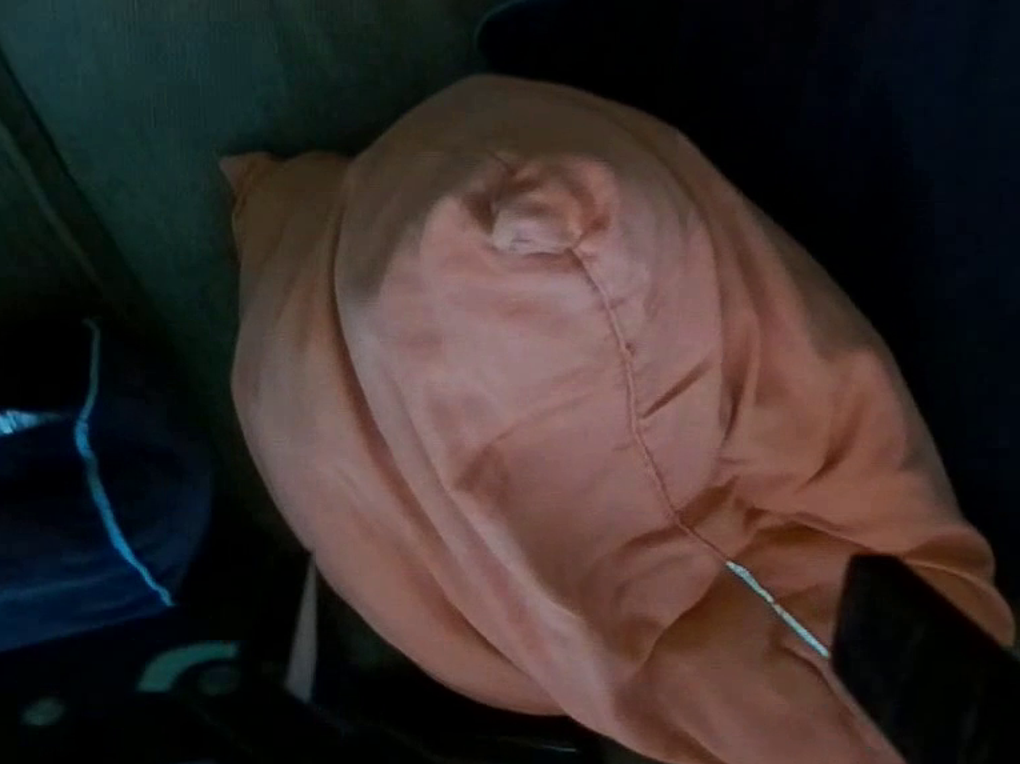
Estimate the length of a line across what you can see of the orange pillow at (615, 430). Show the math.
True size ≈ 25.4 cm
Edges: (405, 654), (792, 244)
Apparent size = √((792 − 405)² + (654 − 244)²) = 564 px
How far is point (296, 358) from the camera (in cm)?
38.4
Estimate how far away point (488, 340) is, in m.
0.31
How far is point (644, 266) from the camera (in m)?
0.30
